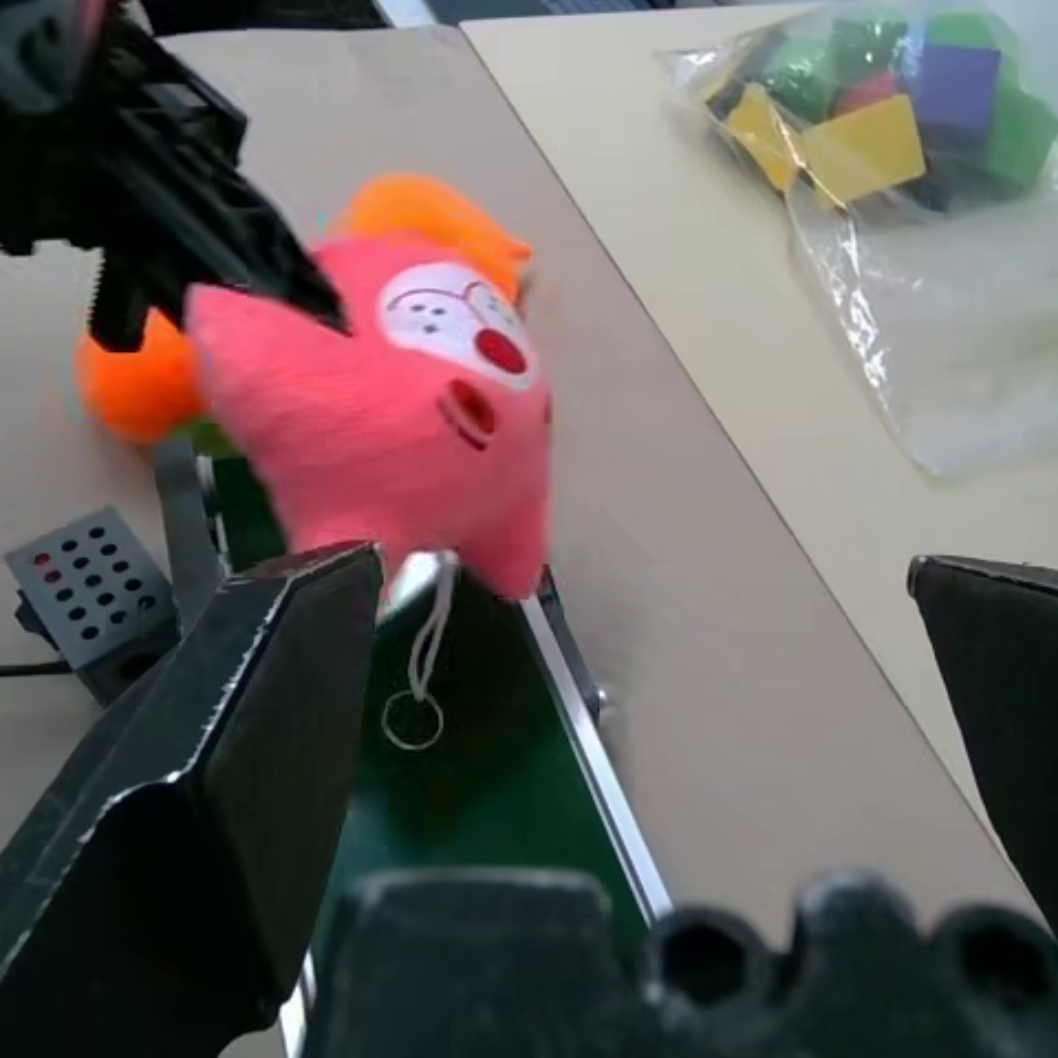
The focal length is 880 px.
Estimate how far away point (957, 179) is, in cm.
53.5
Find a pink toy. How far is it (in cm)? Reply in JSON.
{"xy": [395, 435], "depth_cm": 17.7}
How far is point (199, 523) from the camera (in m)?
0.269
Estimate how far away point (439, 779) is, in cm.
22.9
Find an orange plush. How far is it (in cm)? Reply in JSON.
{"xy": [142, 395], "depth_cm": 33.7}
